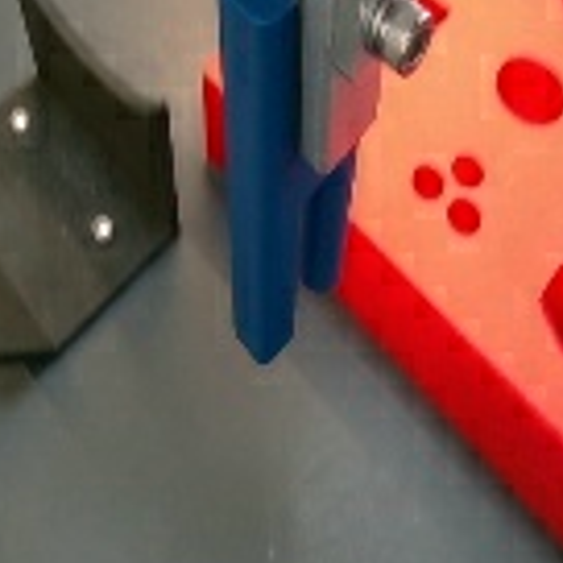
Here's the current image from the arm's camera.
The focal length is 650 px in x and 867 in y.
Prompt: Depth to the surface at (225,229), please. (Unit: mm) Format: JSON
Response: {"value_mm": 339}

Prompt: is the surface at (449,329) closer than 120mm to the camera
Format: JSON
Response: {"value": false}

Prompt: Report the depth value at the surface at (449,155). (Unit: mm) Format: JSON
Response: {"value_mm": 301}

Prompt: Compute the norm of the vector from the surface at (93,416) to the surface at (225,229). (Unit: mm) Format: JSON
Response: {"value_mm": 97}

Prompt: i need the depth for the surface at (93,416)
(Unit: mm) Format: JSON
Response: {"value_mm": 295}

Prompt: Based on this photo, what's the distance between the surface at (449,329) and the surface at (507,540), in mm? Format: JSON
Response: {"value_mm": 75}

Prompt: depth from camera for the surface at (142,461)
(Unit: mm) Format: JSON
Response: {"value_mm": 289}

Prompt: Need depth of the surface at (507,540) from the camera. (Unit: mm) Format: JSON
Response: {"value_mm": 284}

